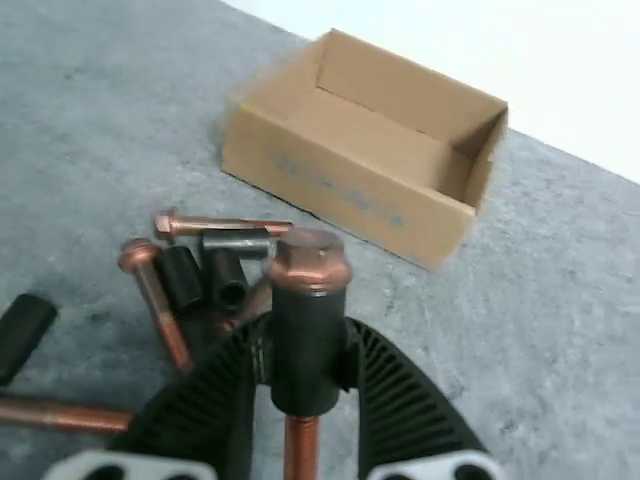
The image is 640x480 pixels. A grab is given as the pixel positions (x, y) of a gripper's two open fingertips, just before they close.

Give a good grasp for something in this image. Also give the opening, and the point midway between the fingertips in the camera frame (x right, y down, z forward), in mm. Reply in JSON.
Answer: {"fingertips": [[455, 161], [509, 166]], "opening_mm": 45, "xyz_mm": [109, -55, 326]}

